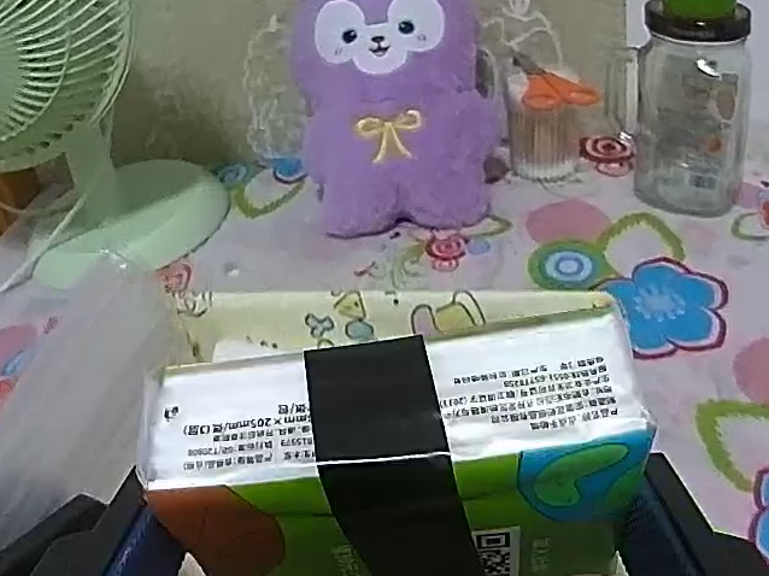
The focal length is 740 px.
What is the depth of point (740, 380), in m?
0.36
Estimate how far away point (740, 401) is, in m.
0.35
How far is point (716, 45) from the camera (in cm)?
42.5
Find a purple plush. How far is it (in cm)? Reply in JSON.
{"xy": [398, 140], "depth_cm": 49.2}
